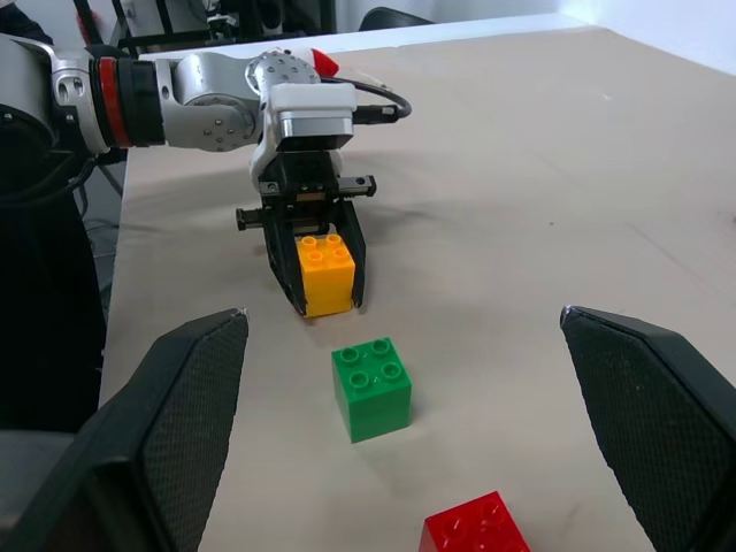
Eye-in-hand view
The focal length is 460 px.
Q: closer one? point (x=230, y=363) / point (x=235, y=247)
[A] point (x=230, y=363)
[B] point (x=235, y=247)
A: A
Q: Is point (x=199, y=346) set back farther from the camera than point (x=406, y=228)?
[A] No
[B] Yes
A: A
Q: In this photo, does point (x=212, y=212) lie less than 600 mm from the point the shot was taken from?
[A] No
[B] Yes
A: B
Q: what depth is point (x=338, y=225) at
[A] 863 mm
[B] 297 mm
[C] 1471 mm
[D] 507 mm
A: B
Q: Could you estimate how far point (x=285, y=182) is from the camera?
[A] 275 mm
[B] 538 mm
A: A
